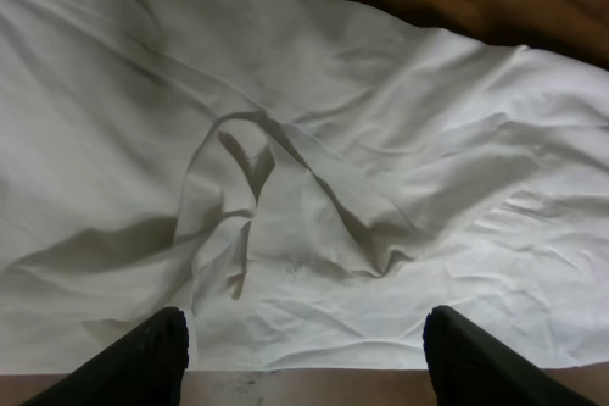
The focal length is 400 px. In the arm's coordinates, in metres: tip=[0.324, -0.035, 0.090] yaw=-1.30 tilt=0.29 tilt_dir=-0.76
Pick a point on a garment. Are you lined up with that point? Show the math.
Garment: pixel (268, 160)
Where the gripper would land: (254, 198)
Gap right in the picture ≈ 0.007 m
Gap up in the picture ≈ 0.019 m
Picture right, in the arm's axes = (cos(yaw), sin(yaw)) = (cos(-1.30), sin(-1.30)) = (0.267, -0.964)
Picture up, in the arm's axes = (-sin(yaw), cos(yaw)) = (0.964, 0.267)
Move = gap right × picture right + gap up × picture up = 0.007 × (0.267, -0.964) + 0.019 × (0.964, 0.267) = (0.020, -0.002) m
Target = tip + move = (0.324, -0.035) + (0.020, -0.002) = (0.344, -0.037) m
Distance to move = √(0.020² + (-0.002)²) = 0.02010 m
Lined up (within 0.02 m)? 0.02010 ≥ 0.02, so no
